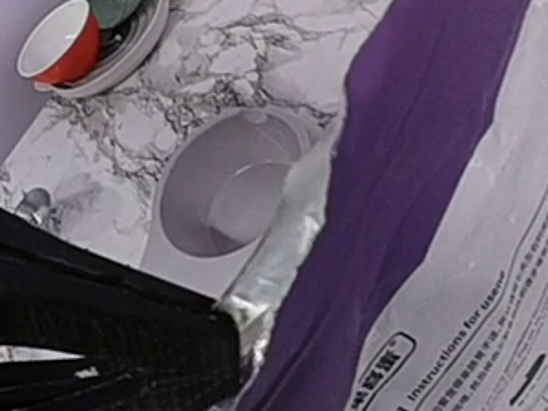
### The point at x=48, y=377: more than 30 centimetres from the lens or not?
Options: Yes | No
No

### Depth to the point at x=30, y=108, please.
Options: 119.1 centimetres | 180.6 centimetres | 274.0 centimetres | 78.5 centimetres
78.5 centimetres

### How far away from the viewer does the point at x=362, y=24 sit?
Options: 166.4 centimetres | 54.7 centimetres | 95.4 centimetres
54.7 centimetres

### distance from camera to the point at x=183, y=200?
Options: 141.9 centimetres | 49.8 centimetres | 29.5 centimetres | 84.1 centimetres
49.8 centimetres

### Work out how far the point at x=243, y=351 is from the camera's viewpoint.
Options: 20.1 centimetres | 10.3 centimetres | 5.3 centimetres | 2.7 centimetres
10.3 centimetres

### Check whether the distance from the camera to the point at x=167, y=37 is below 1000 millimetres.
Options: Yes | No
Yes

